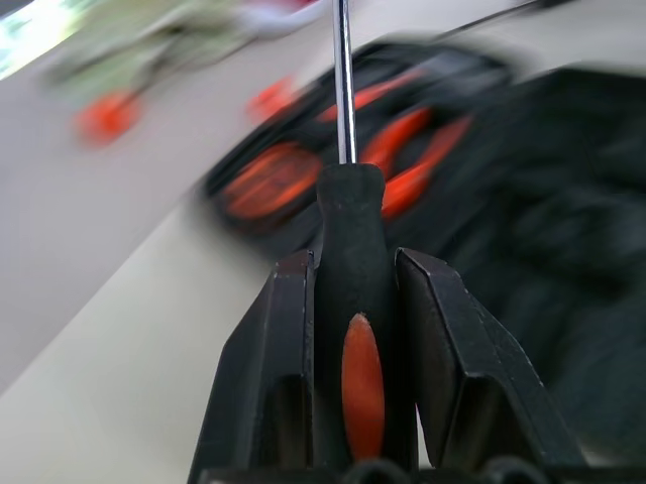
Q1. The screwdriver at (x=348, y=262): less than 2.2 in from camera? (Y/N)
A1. N

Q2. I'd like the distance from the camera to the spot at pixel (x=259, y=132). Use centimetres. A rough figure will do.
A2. 28 cm

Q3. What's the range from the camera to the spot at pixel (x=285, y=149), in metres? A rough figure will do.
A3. 0.27 m

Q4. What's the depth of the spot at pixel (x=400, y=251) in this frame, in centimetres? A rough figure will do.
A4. 10 cm

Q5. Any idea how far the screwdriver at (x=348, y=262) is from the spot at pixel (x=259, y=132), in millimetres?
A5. 217 mm

